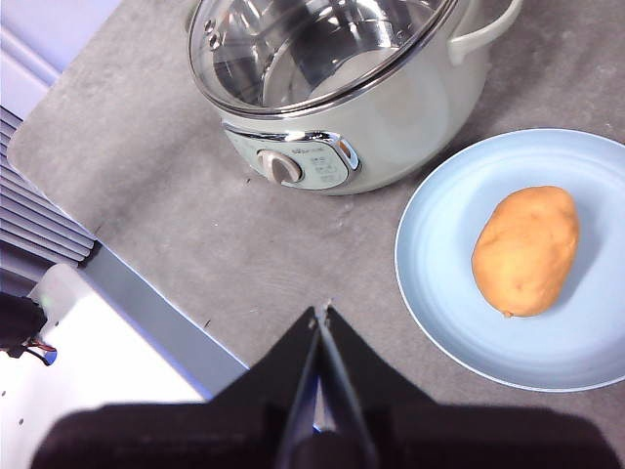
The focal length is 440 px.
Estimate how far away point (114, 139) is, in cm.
61.4
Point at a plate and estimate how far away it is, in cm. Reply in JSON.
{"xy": [439, 283], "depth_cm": 35.5}
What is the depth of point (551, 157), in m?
0.357
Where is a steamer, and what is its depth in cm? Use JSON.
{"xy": [381, 117], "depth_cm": 31.9}
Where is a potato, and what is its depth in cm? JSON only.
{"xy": [526, 250], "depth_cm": 28.6}
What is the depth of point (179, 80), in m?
0.613
